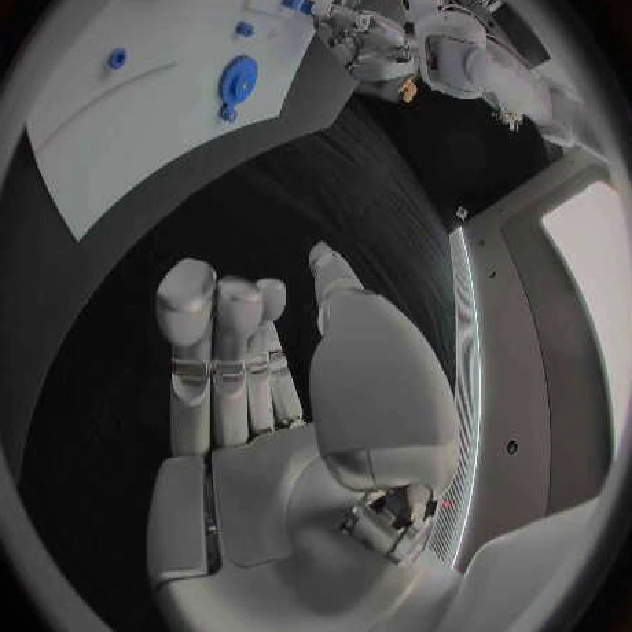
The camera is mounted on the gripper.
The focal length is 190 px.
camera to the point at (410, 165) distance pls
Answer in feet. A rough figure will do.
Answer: The camera is 7 ft from the point at (410, 165).
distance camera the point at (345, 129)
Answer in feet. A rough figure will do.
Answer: Roughly 4 ft from the viewpoint.
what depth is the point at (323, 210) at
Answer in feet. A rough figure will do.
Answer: I'd say 3 ft.
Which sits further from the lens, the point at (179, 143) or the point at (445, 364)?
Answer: The more distant is the point at (445, 364).
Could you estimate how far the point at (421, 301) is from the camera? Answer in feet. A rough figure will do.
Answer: The camera is 4 ft from the point at (421, 301).
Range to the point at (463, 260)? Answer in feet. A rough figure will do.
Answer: I'd say 7 ft.
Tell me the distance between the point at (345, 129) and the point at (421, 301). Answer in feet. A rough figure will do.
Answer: I'd say 4 ft.
